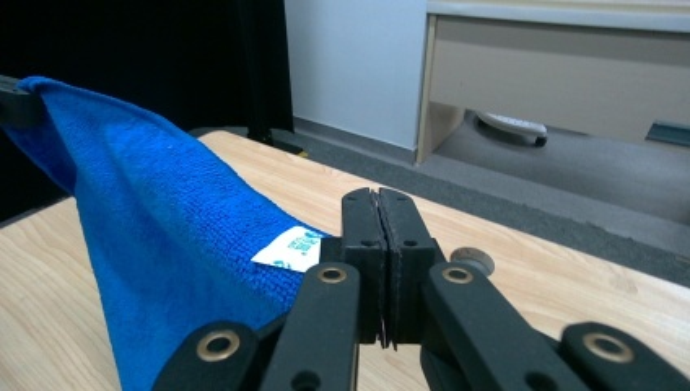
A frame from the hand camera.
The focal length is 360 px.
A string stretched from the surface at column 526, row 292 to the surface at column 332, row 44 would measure 1.528 m.
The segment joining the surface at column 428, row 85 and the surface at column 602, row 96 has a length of 0.620 m.
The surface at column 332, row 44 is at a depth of 1.648 m.
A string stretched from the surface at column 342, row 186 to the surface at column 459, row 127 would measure 1.653 m.
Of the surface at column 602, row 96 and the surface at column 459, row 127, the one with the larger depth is the surface at column 459, row 127.
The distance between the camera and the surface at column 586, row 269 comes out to 0.395 m.
